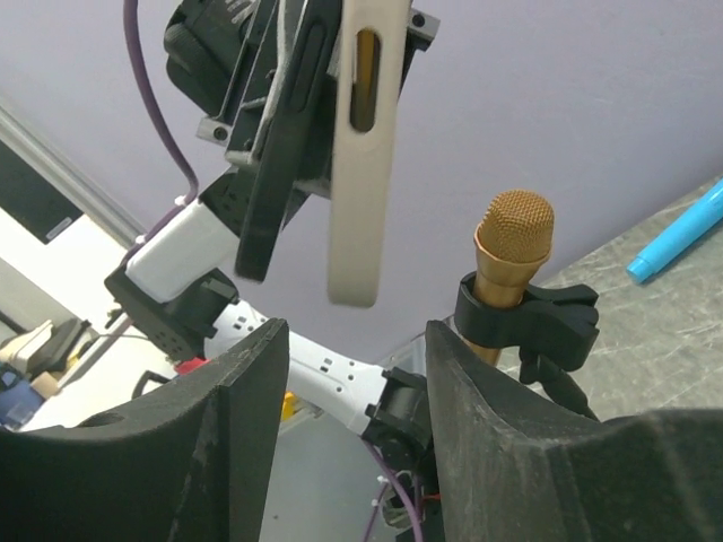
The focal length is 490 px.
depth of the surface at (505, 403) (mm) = 83
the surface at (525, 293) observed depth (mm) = 347
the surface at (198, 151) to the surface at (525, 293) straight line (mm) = 528
